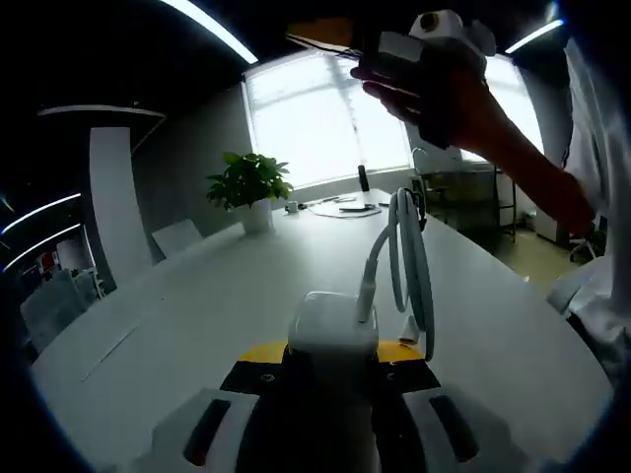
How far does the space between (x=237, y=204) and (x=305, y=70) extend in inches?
85.09

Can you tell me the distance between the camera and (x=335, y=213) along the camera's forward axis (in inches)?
31.91

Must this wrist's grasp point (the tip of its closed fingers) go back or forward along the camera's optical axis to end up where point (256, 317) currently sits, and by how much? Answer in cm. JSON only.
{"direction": "forward", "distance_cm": 10.7}

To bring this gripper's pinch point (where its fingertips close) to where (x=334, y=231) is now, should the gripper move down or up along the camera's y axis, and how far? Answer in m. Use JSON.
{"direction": "up", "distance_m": 0.090}

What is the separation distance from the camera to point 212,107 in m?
1.982

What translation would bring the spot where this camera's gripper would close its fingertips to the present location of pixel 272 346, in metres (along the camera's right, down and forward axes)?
(-0.025, 0.001, -0.028)

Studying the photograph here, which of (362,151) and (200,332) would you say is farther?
(362,151)

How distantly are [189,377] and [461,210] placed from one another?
7.830 ft

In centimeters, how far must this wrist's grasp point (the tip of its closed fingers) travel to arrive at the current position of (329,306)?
4.4

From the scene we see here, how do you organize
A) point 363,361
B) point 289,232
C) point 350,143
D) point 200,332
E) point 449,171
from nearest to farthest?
1. point 363,361
2. point 200,332
3. point 289,232
4. point 449,171
5. point 350,143

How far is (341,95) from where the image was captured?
189.0 cm

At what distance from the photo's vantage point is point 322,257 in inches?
14.93

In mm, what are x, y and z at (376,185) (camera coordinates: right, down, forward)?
(538, -644, 2126)

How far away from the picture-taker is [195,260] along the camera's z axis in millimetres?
623

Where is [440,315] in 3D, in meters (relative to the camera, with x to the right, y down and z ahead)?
(0.104, 0.063, 0.162)

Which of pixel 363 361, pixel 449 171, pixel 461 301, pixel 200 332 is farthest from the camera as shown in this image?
pixel 449 171

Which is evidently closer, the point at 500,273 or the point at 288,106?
the point at 500,273

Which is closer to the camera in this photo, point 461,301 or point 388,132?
point 461,301

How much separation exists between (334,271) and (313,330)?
0.768 feet

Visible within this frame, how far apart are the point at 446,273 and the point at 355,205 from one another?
0.743 metres

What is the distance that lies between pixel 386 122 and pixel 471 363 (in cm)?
241.5

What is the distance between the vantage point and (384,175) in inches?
82.30

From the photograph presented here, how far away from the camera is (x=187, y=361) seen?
0.161 metres

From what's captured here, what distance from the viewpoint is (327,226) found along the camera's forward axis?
63.6 cm

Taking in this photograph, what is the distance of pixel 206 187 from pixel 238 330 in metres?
2.673

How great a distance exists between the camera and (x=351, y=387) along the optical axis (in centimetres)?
8.1

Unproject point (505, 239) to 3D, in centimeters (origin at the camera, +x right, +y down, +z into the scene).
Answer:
(204.2, -6.9, 172.2)
